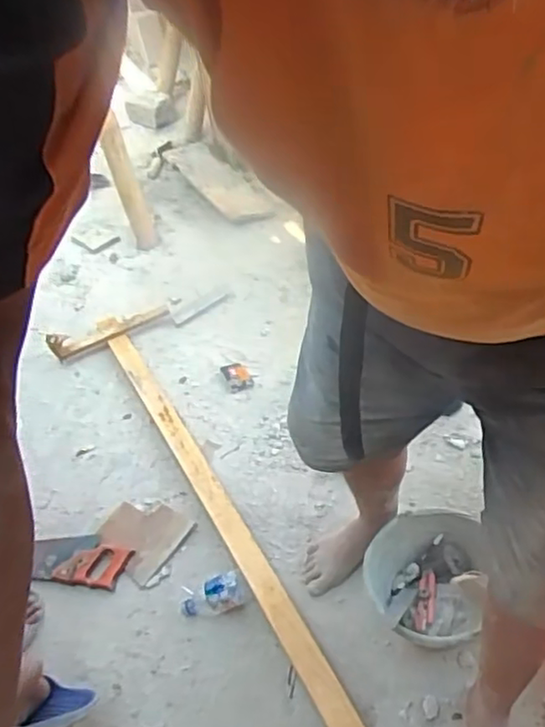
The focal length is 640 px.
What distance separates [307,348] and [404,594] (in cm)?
56.4

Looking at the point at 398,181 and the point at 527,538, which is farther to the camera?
the point at 527,538

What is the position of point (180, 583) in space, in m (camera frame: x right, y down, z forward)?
(-0.186, 0.456, 1.302)

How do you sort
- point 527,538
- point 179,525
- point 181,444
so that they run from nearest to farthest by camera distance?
1. point 527,538
2. point 179,525
3. point 181,444

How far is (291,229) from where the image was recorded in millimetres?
2309

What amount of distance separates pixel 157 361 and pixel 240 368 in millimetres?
239

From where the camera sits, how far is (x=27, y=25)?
8.21 inches

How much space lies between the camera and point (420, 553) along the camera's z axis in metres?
1.184

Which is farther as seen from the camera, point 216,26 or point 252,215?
point 252,215

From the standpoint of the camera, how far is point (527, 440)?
608mm

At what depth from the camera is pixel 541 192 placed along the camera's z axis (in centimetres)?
24.1

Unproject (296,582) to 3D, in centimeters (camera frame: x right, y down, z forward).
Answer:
(5.1, 44.8, 126.1)

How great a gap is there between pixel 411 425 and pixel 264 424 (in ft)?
2.615

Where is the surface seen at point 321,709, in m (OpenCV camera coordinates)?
(0.084, 0.600, 1.048)

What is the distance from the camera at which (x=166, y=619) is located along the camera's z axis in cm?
125.7

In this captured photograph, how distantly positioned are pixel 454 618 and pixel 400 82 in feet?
3.387

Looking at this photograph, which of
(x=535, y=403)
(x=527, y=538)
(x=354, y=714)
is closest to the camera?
(x=535, y=403)

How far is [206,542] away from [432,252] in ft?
3.787

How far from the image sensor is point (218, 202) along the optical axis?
2385mm

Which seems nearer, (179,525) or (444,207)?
(444,207)

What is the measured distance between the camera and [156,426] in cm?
165.4

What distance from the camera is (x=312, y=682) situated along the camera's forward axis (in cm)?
108.5

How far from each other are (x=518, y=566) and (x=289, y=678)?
0.600m
